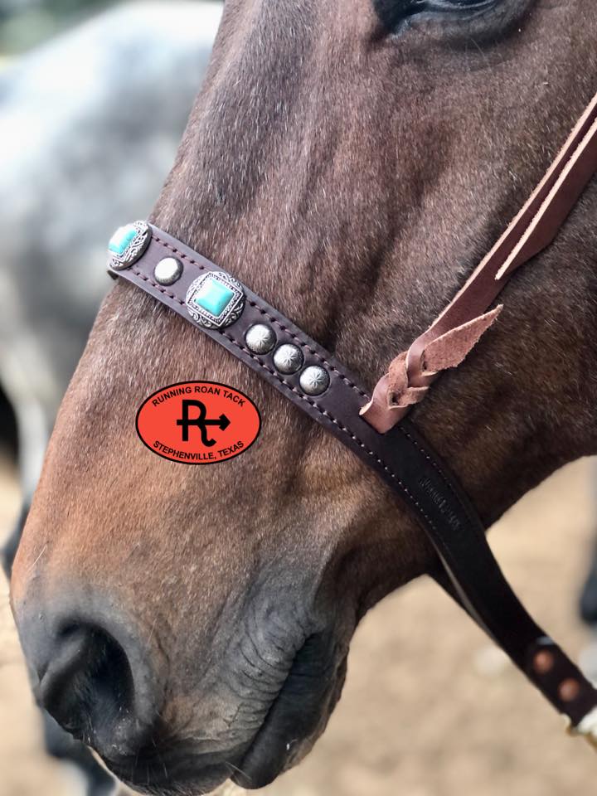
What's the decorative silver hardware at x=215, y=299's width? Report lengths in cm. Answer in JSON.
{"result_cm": 2.9}
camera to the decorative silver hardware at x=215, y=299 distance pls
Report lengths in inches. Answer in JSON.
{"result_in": 24.7}
